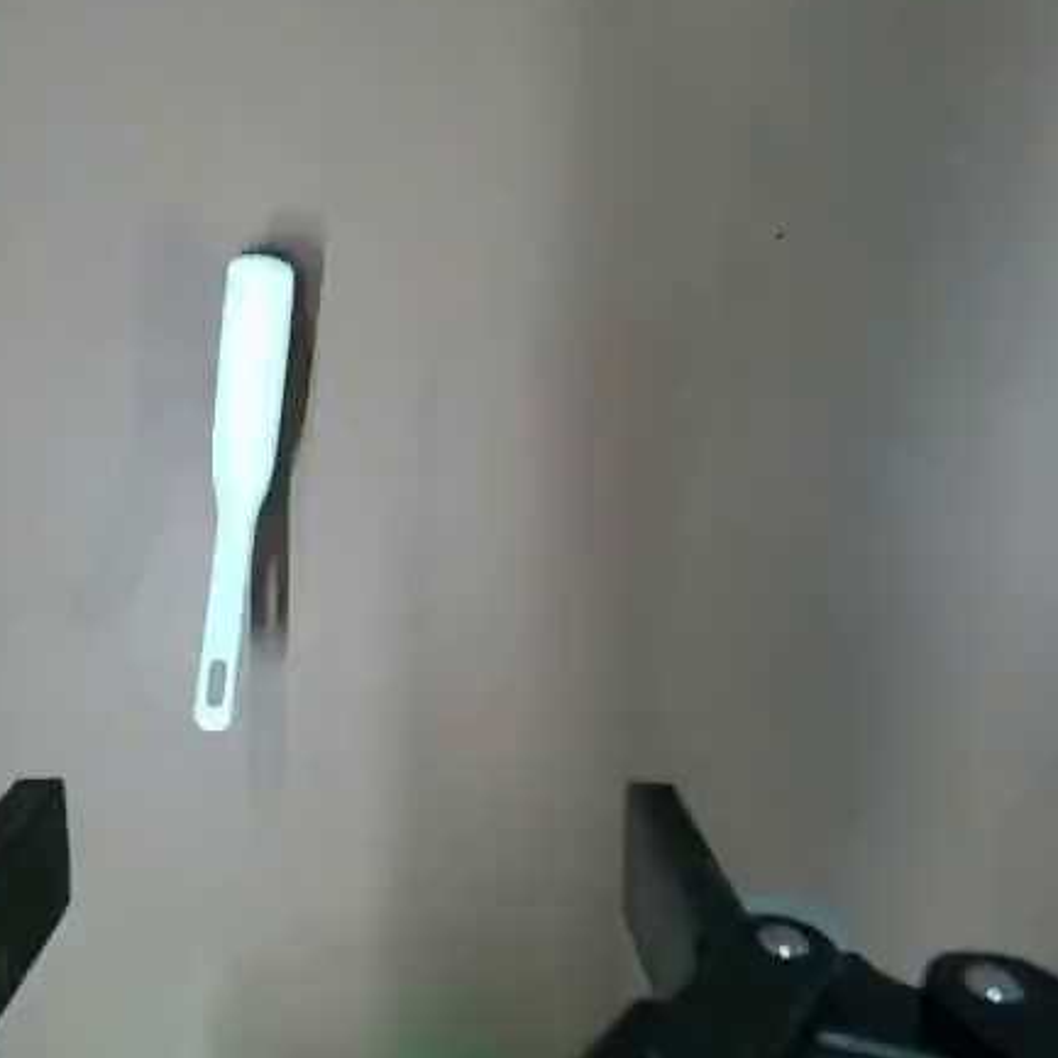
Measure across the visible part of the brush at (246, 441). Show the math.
Physical size ≈ 27.9 cm
Endpoints: (223, 730), (262, 253)
Size in the image = √((262 − 223)² + (730 − 253)²) = 479 px
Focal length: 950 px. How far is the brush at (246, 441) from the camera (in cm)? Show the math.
Distance = focal length × physical size / size in the image = 950 × 27.9 / 479 = 55.3 cm
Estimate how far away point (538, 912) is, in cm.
66.1
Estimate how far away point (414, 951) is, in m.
0.669
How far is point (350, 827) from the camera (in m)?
0.654
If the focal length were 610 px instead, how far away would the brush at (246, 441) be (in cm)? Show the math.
Distance = focal length × physical size / size in the image = 610 × 27.9 / 479 = 35.5 cm
